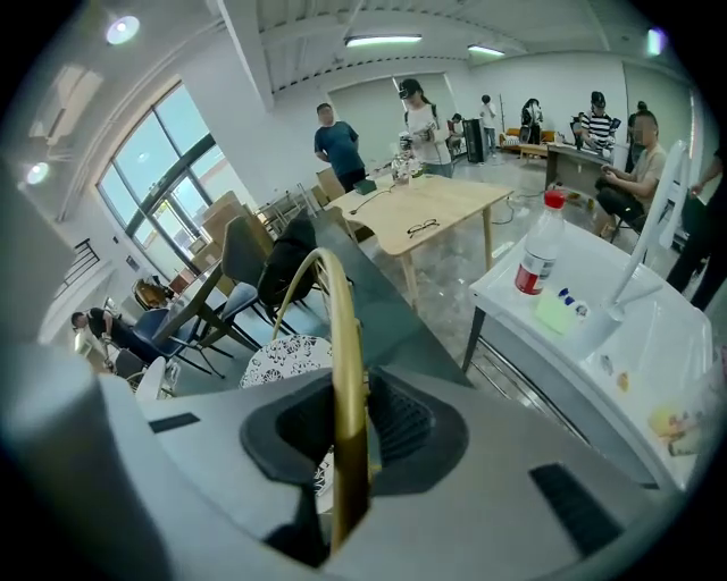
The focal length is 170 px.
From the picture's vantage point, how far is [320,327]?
1.203m

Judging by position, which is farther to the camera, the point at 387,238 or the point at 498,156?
the point at 498,156

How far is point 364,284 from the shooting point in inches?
52.10

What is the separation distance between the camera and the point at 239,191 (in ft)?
10.531

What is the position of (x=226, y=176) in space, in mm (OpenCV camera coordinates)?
(-3148, -2565, 2934)

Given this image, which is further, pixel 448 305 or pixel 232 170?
pixel 232 170

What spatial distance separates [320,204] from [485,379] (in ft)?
13.773

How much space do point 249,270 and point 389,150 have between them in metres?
4.470

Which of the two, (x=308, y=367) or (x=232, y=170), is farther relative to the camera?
(x=232, y=170)

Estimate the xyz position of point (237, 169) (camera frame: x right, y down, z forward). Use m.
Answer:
(-2.660, -2.511, 2.752)

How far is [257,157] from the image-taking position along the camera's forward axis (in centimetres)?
276.3

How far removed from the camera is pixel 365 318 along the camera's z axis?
1.097m

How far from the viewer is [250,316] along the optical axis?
1693 mm

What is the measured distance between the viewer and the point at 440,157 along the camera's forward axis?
50.16 inches

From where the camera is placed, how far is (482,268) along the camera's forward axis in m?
1.337

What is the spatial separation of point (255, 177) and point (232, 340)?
11.294ft

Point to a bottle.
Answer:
(543, 255)

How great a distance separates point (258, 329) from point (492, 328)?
1754 millimetres
